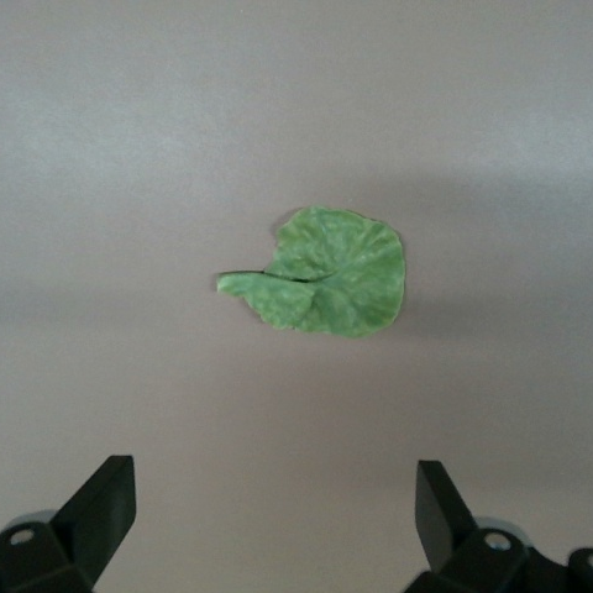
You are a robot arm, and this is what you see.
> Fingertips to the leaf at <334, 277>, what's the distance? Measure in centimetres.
Around 23.7 centimeters.
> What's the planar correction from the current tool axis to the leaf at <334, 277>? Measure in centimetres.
Right 3.2 centimeters / up 6.2 centimeters.
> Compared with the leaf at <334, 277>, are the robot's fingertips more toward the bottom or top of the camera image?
Bottom.
